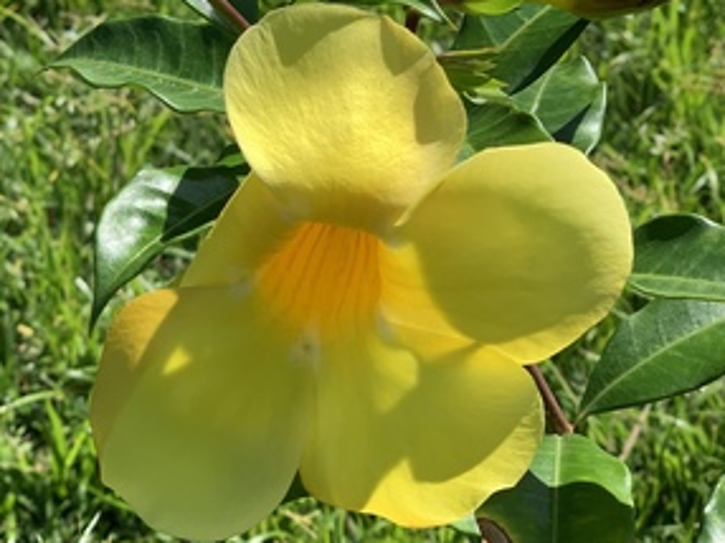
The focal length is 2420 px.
Could you tell me the width of the yellow flower @ column 356, row 295? Round it.
Roughly 4 inches.
Tell me if the flower petal @ column 198, row 412 would slide into a 0.9 inches opening without touching the sides. Write 1 for yes and 0 for no.
0
how far away is the yellow flower @ column 356, row 295 from the camera in this shot
Round it.
The depth is 18 inches.
So how far away from us is the flower petal @ column 198, row 412 in this picture? Round it.
I'd estimate 18 inches.
